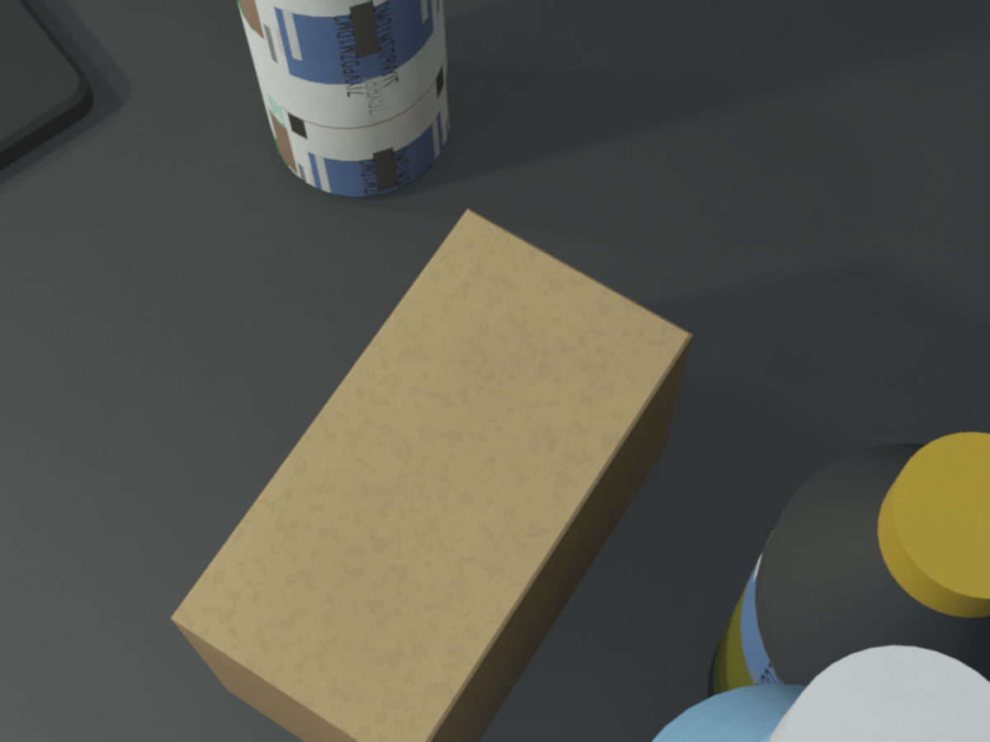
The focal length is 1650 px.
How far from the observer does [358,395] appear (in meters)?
0.38

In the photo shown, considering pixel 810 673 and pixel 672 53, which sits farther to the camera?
pixel 672 53

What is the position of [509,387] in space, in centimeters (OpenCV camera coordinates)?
(0.3, 0.4, 37.7)

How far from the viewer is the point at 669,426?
436 mm

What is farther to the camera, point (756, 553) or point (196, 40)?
point (196, 40)

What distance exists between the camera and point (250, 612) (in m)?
0.36

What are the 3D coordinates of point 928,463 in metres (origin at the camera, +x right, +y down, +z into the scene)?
(0.076, 0.016, 0.287)

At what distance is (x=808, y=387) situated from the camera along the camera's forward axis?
46.0cm

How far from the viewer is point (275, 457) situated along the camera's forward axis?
0.45 meters

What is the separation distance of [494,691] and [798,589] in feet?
0.34

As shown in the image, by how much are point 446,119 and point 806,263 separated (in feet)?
0.37

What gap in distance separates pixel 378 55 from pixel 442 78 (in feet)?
0.14

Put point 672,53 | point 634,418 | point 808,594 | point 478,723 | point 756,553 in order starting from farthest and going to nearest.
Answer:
point 672,53 → point 756,553 → point 478,723 → point 634,418 → point 808,594

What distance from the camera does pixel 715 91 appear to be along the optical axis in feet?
1.63

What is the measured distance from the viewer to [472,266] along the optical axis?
389 mm

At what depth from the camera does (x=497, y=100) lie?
0.50 metres

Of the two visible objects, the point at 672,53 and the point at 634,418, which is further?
the point at 672,53

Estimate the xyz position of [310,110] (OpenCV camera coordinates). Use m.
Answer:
(-0.049, -0.070, 0.439)

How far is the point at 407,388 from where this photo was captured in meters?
0.38

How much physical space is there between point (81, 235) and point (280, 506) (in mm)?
153

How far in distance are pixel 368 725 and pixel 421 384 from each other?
78 mm

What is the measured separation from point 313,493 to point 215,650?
40mm

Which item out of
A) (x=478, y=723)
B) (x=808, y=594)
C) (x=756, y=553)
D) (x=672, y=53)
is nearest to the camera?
(x=808, y=594)
